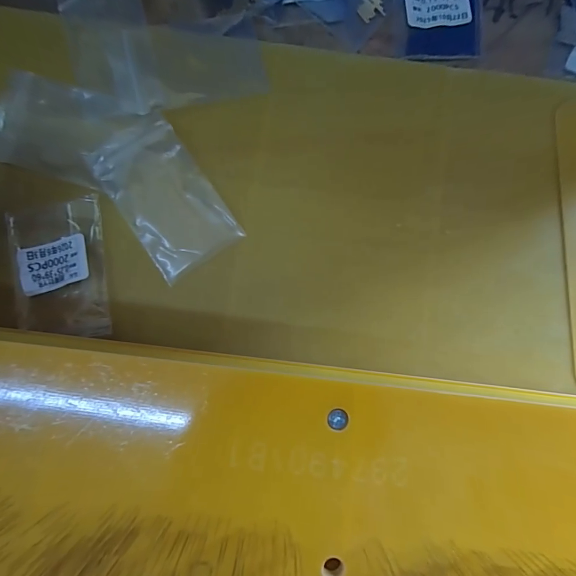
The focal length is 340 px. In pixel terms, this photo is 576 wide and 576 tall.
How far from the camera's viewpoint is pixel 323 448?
0.09 m

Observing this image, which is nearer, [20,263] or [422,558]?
[422,558]

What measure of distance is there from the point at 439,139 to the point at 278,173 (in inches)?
2.79

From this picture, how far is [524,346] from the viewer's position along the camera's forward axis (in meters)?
0.14

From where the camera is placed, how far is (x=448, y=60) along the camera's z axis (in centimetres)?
15.4

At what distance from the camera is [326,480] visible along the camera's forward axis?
0.09 m

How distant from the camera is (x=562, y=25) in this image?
153 millimetres

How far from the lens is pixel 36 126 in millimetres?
150

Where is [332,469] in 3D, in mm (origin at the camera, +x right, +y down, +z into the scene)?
(12, 47, 88)

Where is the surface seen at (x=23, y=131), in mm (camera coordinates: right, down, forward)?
(-116, -69, 150)

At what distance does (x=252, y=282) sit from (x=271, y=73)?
0.09 metres

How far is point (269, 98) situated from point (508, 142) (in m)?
0.10

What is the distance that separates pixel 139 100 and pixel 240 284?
9.0 cm

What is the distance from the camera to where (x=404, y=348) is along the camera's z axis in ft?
0.45

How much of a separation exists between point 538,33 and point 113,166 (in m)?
0.20

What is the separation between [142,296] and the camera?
143 mm

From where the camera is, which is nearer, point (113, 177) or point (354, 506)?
point (354, 506)

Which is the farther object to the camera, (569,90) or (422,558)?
(569,90)

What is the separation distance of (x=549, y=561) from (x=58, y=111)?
232 millimetres

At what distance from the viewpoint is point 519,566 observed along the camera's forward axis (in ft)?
0.28

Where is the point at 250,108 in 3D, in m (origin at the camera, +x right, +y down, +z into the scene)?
(-0.016, -0.078, 0.148)
